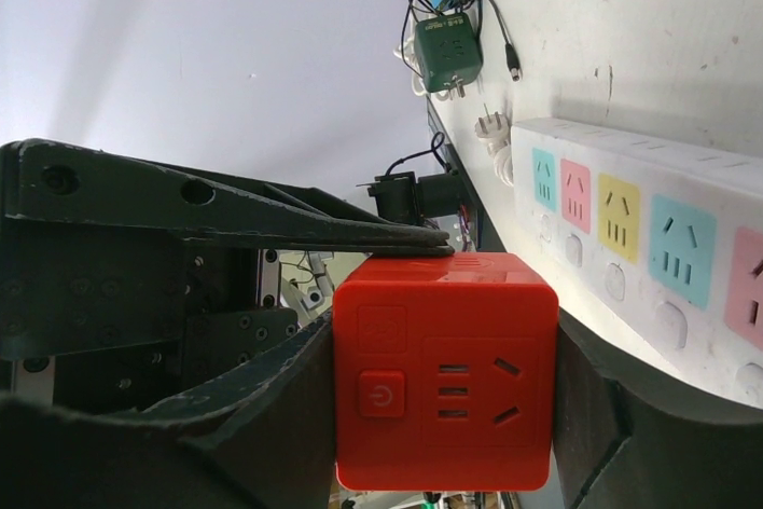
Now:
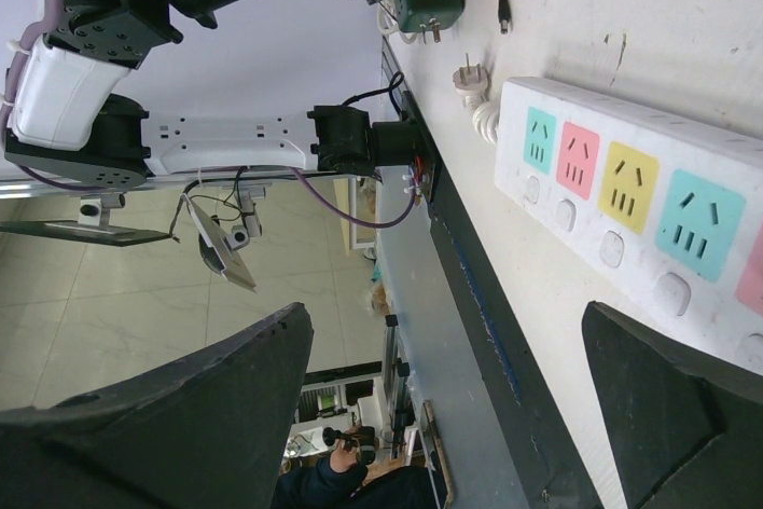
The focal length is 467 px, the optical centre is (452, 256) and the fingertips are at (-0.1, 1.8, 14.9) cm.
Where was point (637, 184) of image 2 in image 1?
[625, 214]
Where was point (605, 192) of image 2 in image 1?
[601, 224]
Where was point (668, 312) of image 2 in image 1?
[670, 345]
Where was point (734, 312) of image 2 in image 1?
[726, 340]
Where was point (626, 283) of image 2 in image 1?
[632, 316]
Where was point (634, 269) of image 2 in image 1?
[636, 301]
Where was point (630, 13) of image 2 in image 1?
[612, 45]
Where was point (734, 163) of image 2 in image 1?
[700, 183]
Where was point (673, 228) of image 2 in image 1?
[661, 255]
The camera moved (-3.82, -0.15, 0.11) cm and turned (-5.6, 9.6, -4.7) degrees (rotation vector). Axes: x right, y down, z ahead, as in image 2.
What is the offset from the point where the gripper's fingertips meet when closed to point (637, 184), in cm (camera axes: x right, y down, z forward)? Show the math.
Same point in image 1: (625, 214)
Lens distortion: small
Without the rotation = (625, 214) rotated by (5.6, -9.6, 4.7) degrees = (547, 181)
Shift in x = 547 − 637 = -90 px
Pixels from centre = 547 − 452 = 95 px
Depth = (focal length × move right − pixels from centre × move ahead) / shift = (467 × (-3.82) − 95 × 0.11) / (-90) = (-1783.94 − 10.45) / (-90) = -1794.39 / (-90) = 19.9 cm
Right of the camera = (x − centre x) × depth / focal length = (637 − 452) × 19.9 / 467 = 7.9 cm
Down from the camera = (y − centre y) × depth / focal length = (184 − 256) × 19.9 / 467 = -3.1 cm
Offset = (right, down, depth) − fingertips = (7.9, -3.1, 19.9) − (-0.1, 1.8, 14.9) = (8.0, -4.9, 5.0) cm
If I closed now, would that point be between the fingertips? no
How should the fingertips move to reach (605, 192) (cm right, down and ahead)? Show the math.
Same point in image 1: (601, 224)
Lens distortion: small
Without the rotation = (601, 224) rotated by (5.6, -9.6, 4.7) degrees = (523, 189)
Shift in x = 523 − 605 = -82 px
Pixels from centre = 523 − 452 = 71 px
Depth = (focal length × move right − pixels from centre × move ahead) / shift = (467 × (-3.82) − 71 × 0.11) / (-82) = (-1783.94 − 7.81) / (-82) = -1791.75 / (-82) = 21.9 cm
Right of the camera = (x − centre x) × depth / focal length = (605 − 452) × 21.9 / 467 = 7.2 cm
Down from the camera = (y − centre y) × depth / focal length = (192 − 256) × 21.9 / 467 = -3.0 cm
Offset = (right, down, depth) − fingertips = (7.2, -3.0, 21.9) − (-0.1, 1.8, 14.9) = (7.3, -4.8, 7.0) cm
If I closed now, would that point be between the fingertips? no
